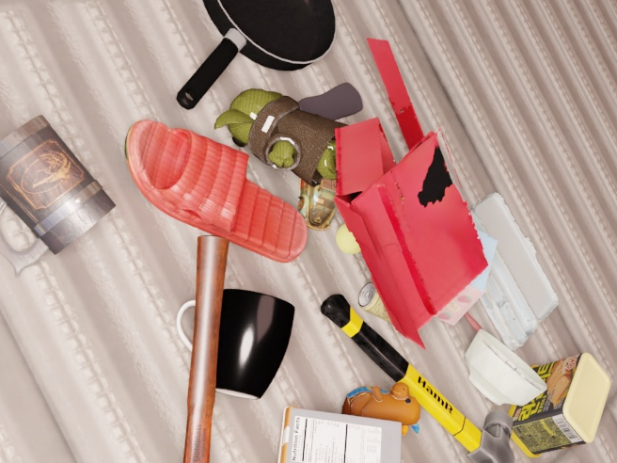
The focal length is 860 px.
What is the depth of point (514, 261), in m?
1.26
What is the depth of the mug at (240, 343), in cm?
89.1
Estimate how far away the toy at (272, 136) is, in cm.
101.5
